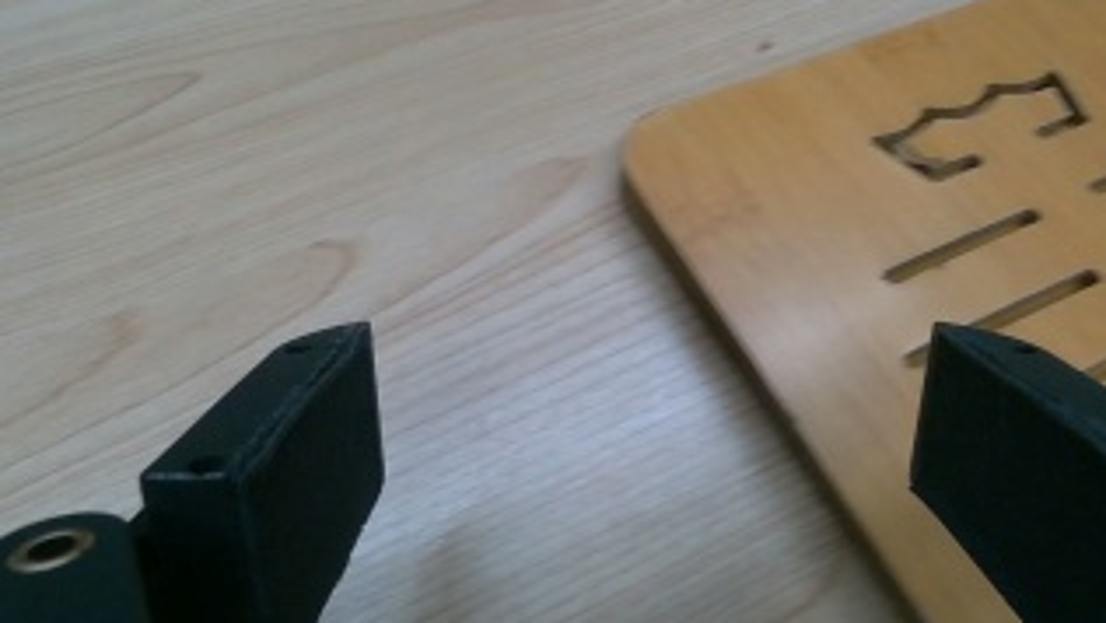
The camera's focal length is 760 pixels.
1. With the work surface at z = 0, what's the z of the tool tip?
Approx. 0.8 inches
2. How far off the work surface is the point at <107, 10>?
Approx. 0.0 inches
